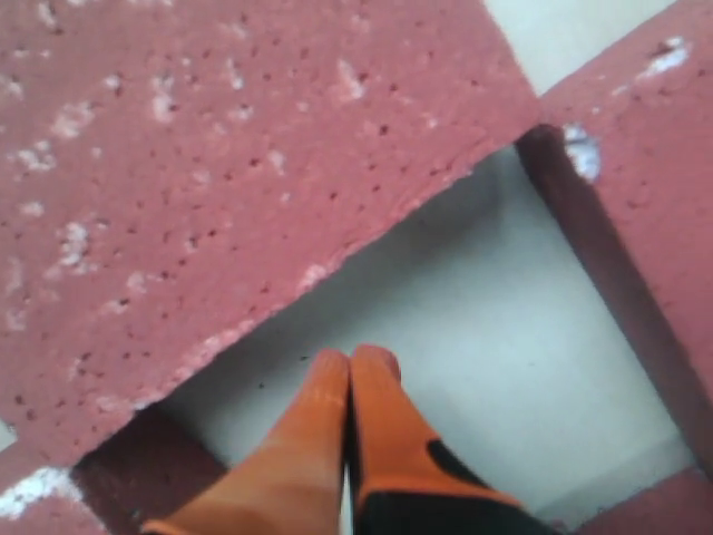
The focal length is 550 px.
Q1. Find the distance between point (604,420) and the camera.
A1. Estimated at 16.5 cm.

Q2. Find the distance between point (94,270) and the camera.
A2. Estimated at 11.0 cm.

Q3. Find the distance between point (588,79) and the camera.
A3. Estimated at 11.7 cm.

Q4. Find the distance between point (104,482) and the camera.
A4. Estimated at 12.6 cm.

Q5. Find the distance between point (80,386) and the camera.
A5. Estimated at 11.6 cm.

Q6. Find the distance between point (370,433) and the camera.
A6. Estimated at 8.3 cm.

